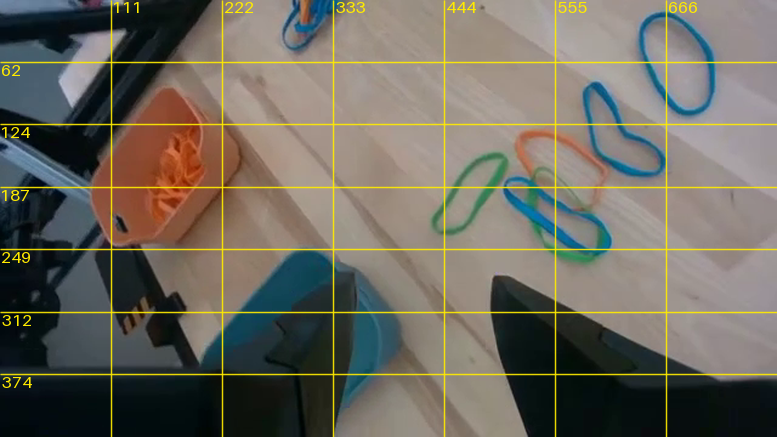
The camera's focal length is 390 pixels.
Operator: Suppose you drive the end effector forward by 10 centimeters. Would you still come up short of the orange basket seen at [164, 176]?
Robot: Yes.
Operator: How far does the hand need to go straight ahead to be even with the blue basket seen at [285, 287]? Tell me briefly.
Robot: Still 17.7 centimeters.
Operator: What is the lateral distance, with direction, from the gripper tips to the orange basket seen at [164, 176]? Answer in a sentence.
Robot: I'd say 25.7 centimeters left.
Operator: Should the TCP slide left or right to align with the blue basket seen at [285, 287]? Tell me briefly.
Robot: Left, judging by the image.
